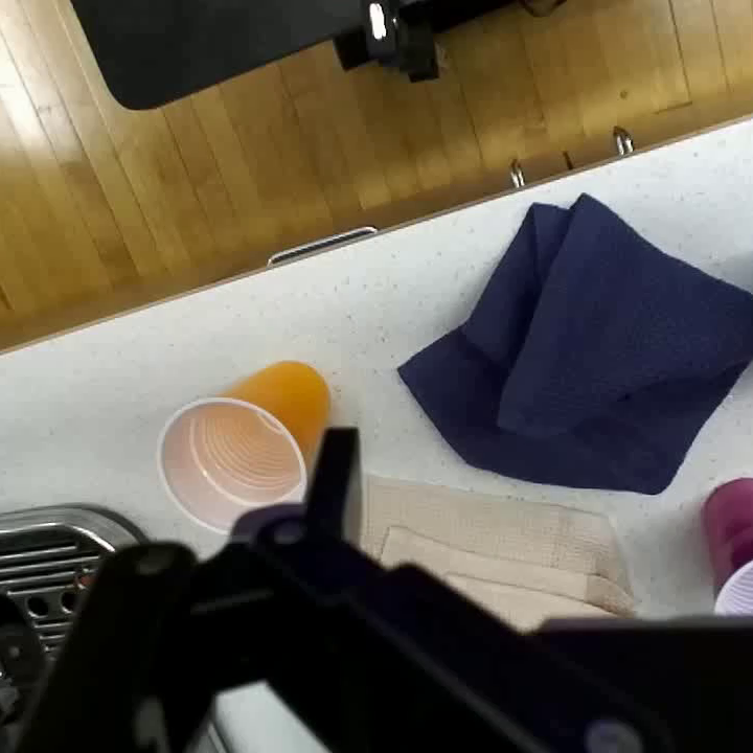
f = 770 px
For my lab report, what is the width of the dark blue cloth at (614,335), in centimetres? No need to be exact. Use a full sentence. Edge to edge, the dark blue cloth at (614,335) spans 17 centimetres.
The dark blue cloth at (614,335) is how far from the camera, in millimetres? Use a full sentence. Measured from the camera, the dark blue cloth at (614,335) is 459 millimetres away.
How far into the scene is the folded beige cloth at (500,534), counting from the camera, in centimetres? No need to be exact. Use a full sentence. Measured from the camera, the folded beige cloth at (500,534) is 57 centimetres away.
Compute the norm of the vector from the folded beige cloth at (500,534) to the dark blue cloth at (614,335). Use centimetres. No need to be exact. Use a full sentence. The 3D distance between the folded beige cloth at (500,534) and the dark blue cloth at (614,335) comes to 19 centimetres.
